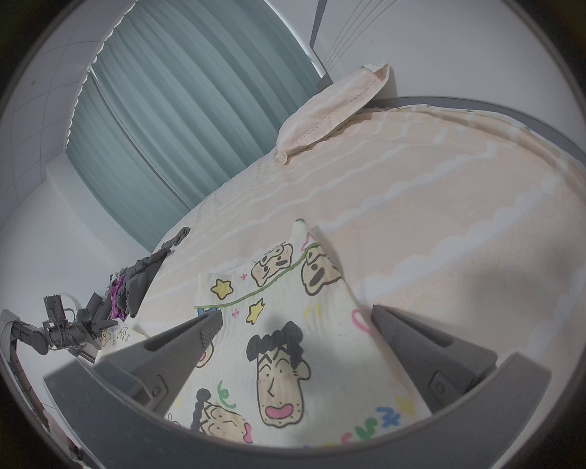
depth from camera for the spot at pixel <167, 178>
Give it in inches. 53.3
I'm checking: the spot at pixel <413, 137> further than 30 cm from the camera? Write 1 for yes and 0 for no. 0
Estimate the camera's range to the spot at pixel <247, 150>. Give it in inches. 48.8
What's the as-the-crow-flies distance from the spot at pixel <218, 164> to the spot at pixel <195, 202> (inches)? 21.0
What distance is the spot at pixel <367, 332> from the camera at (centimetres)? 6.8
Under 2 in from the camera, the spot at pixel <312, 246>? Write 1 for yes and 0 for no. 0
